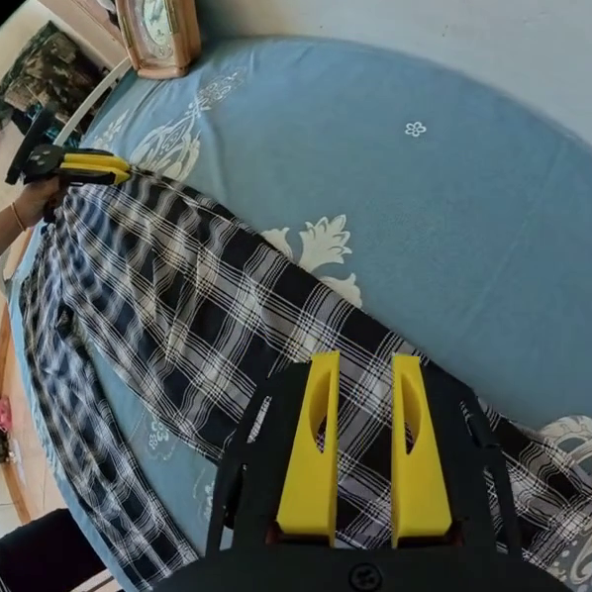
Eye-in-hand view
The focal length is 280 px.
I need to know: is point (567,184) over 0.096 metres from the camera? yes
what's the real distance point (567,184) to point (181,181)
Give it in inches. 20.2 inches
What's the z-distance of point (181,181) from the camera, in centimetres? 42.4 centimetres
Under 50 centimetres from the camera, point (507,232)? yes
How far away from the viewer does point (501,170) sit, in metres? 0.242 metres
